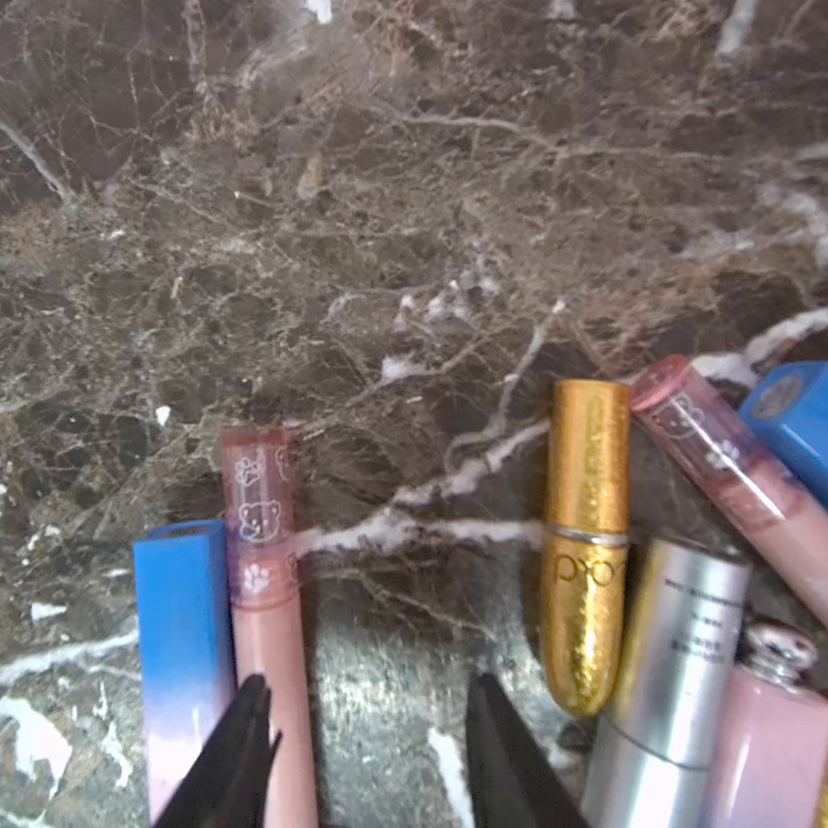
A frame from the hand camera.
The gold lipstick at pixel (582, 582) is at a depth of 5in.
